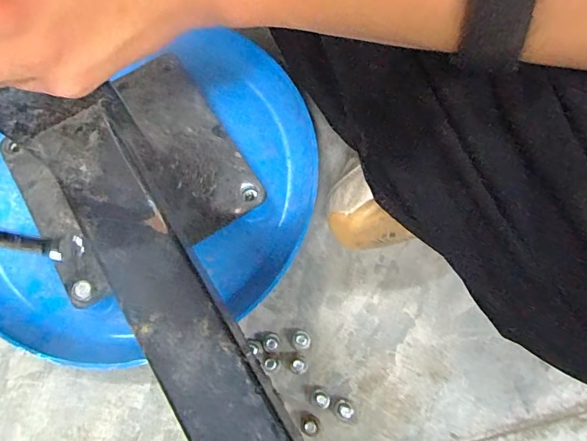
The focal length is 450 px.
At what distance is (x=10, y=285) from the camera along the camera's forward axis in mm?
342

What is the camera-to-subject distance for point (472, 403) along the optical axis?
325mm

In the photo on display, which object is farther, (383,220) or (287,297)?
(287,297)

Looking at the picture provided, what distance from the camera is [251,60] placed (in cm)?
38.6

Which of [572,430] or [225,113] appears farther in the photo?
[225,113]

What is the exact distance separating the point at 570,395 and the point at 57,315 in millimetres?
387

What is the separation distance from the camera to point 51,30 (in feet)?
0.487

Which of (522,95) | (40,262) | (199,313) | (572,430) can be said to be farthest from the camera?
(40,262)

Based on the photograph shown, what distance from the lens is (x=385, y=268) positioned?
1.158 feet

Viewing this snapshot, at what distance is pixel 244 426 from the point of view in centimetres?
19.8

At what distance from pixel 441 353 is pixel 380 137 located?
0.583 feet

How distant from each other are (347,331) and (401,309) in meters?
0.045

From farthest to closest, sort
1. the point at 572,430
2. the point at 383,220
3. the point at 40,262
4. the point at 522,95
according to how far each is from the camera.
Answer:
the point at 40,262 > the point at 572,430 > the point at 383,220 > the point at 522,95

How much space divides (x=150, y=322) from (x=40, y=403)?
192mm

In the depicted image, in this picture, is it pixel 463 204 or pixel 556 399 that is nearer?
pixel 463 204

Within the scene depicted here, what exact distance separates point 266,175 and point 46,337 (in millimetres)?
207

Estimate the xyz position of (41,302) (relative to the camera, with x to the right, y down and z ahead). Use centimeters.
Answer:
(-19.3, 6.3, 34.2)

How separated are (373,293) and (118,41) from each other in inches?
9.99

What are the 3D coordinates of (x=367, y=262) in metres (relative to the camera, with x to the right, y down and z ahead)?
(0.059, 0.033, 0.355)

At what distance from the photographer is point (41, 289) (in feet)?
1.135

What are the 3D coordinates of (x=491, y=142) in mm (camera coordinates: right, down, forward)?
(84, -33, 190)

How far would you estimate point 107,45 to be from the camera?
0.545 ft

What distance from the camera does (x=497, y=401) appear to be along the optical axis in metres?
0.325
